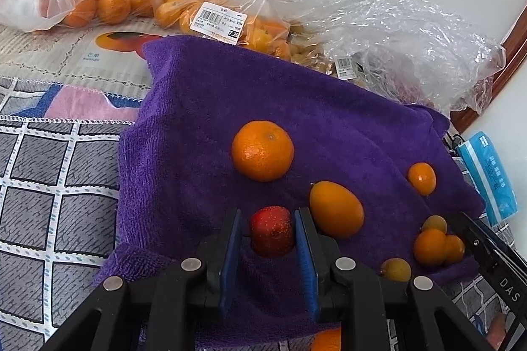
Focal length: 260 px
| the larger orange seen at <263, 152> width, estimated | 3.9cm |
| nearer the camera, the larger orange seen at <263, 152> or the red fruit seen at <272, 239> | The red fruit |
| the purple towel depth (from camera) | 24.8cm |
